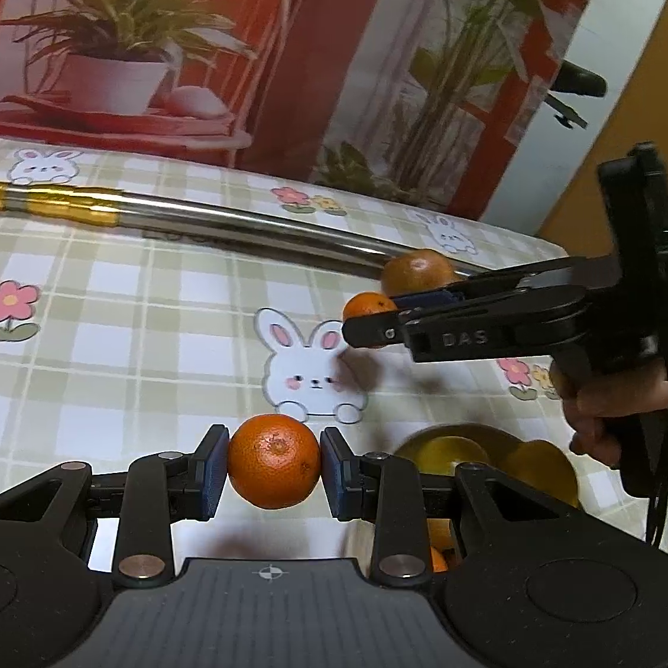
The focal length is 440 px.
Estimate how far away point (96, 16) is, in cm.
39.9
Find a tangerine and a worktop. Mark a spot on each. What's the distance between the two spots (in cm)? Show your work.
Tangerine: pixel (275, 468), depth ≈ 12.4 cm
Worktop: pixel (74, 346), depth ≈ 23.4 cm
Offset across the image ≈ 11.9 cm
Depth offset = 23.4 - 12.4 = 11.0 cm
Straight-line distance = √(offset across the image² + depth offset²) = √(11.9² + 11.0²) = 16.2 cm
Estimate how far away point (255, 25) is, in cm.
46.0
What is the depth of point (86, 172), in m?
0.36
